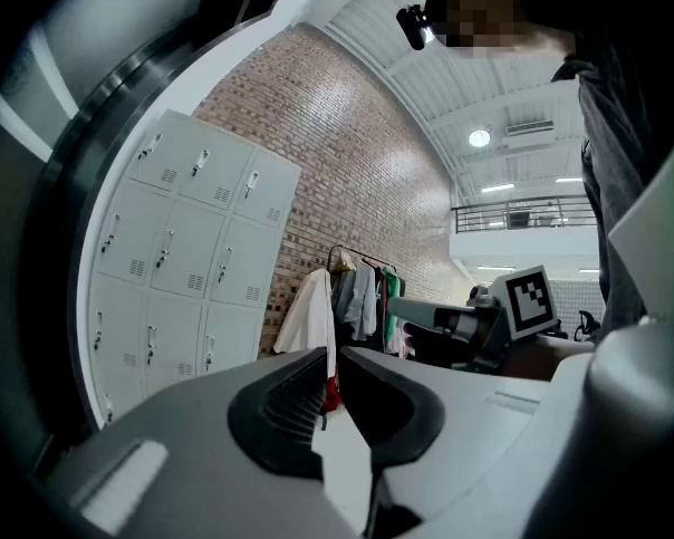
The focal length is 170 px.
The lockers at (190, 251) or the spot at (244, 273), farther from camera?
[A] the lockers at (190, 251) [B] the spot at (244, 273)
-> B
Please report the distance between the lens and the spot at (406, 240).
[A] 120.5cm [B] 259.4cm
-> B
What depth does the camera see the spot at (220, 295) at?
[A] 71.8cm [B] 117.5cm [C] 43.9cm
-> A
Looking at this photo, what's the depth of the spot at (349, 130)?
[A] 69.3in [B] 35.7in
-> A
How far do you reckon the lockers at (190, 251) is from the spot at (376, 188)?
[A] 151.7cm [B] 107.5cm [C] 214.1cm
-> C
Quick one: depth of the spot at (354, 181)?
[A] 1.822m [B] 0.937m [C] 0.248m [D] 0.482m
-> A
